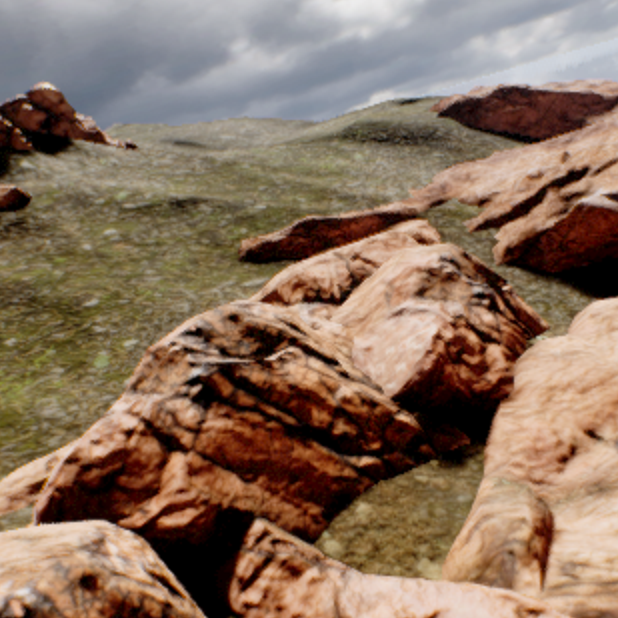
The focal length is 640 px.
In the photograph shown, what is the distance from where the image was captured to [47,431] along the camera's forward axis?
34728 mm

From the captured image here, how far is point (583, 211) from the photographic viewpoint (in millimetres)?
47007

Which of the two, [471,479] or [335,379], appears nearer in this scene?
[471,479]

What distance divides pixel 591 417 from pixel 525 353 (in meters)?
6.44

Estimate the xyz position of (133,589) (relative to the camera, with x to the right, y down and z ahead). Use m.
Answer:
(-5.41, 8.78, 20.14)

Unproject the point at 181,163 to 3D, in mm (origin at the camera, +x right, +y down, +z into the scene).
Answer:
(-15042, -17427, 80431)

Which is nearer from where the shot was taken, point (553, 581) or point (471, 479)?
point (553, 581)

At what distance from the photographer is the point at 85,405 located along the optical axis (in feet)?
121

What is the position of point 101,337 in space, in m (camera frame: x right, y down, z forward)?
(-13.48, 1.97, 43.72)

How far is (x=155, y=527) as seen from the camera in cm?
2512

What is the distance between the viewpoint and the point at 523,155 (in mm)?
72882

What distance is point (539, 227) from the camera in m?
50.5

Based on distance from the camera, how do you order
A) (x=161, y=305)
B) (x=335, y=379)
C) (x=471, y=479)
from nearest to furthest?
(x=471, y=479)
(x=335, y=379)
(x=161, y=305)

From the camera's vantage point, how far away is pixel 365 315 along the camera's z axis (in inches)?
1616

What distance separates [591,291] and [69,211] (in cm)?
4817

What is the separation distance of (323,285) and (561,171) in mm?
29153

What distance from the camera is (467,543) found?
2429 cm

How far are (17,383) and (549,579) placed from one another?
103ft

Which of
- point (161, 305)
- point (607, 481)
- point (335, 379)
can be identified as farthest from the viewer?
point (161, 305)

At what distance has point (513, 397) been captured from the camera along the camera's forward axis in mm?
33171

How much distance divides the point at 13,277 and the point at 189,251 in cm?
1385

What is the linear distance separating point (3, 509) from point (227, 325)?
510 inches

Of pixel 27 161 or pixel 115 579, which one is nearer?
pixel 115 579
